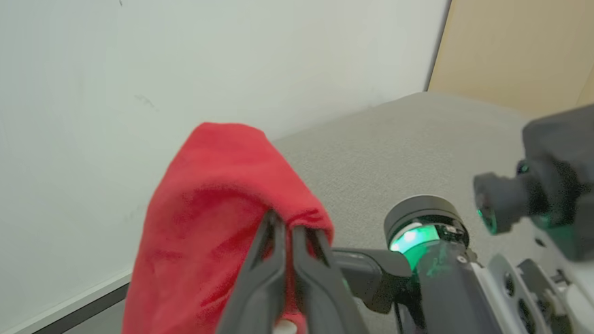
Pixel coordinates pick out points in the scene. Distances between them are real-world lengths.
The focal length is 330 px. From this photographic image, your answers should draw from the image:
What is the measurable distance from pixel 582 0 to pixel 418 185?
3.328 feet

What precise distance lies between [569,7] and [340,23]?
2.553 feet

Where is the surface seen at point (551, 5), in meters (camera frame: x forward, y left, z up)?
(1.149, -0.844, 0.535)

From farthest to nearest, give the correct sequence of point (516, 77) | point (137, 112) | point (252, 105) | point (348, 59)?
point (516, 77) → point (348, 59) → point (252, 105) → point (137, 112)

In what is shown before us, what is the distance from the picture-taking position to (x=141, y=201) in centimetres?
67.6

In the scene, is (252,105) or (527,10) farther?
(527,10)

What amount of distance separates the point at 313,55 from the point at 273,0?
0.215m

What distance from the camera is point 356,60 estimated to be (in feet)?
3.721

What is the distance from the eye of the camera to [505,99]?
125.0 centimetres

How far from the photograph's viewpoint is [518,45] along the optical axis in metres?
1.203

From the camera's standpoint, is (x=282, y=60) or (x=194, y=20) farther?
(x=282, y=60)

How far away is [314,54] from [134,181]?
0.592m

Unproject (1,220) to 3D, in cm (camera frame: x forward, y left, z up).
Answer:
(48.9, 47.0, -8.4)

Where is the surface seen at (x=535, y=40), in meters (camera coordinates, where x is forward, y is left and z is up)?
(1.173, -0.806, 0.429)

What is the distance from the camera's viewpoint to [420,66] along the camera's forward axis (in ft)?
5.054

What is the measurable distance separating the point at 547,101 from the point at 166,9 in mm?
1328

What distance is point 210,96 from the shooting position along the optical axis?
0.733m

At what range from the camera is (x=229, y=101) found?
2.559 ft

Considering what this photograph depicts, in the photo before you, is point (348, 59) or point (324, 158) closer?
point (324, 158)

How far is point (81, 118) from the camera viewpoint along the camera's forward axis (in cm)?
54.4

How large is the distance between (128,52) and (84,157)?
19.9 cm

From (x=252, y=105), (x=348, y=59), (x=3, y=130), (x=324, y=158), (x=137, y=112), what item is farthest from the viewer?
(x=348, y=59)

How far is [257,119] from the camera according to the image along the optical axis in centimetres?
86.8
